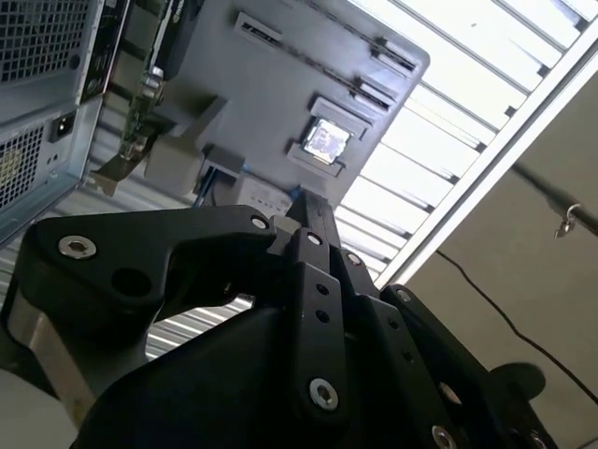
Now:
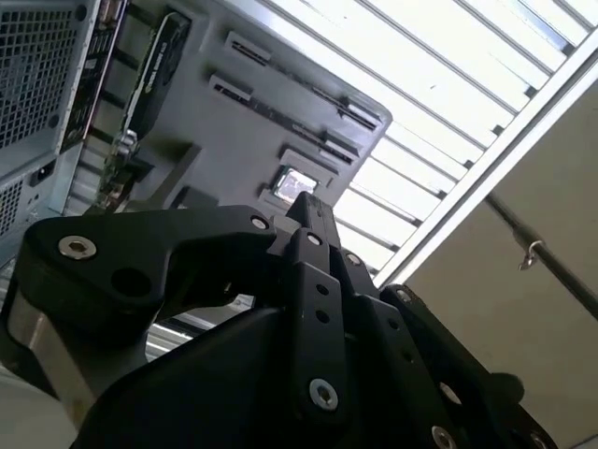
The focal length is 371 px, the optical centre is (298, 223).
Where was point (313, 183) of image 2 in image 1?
[346, 135]
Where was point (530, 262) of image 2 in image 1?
[567, 228]
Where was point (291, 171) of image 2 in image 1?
[323, 122]
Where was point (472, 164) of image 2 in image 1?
[514, 111]
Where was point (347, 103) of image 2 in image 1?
[383, 41]
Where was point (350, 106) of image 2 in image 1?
[388, 43]
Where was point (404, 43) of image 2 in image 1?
out of view
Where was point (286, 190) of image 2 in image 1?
[316, 143]
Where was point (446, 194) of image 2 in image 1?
[483, 147]
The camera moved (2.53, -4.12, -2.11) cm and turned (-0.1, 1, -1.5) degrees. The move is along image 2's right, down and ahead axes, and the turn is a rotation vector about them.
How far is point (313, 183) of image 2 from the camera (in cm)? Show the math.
Same point in image 1: (346, 135)
Lens distortion: small
Corrected for the turn = (346, 135) rotated by (0.1, -1, 1.5) degrees = (342, 136)
Disparity in y = 136 − 183 = -47 px
Pixels from centre = 136 − 223 = -87 px
Depth = (focal length × move down − pixels from centre × move ahead) / disparity = (371 × (-4.12) − (-87) × (-2.11)) / (-47) = (-1528.52 − 183.57) / (-47) = -1712.09 / (-47) = 36.4 cm
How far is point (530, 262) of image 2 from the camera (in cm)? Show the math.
Same point in image 1: (567, 228)
Lens distortion: small
Corrected for the turn = (567, 228) rotated by (0.1, -1, 1.5) degrees = (557, 234)
Disparity in y = 234 − 262 = -28 px
Pixels from centre = 234 − 223 = 11 px
Depth = (focal length × move down − pixels from centre × move ahead) / disparity = (371 × (-4.12) − 11 × (-2.11)) / (-28) = (-1528.52 − (-23.21)) / (-28) = -1505.31 / (-28) = 53.8 cm
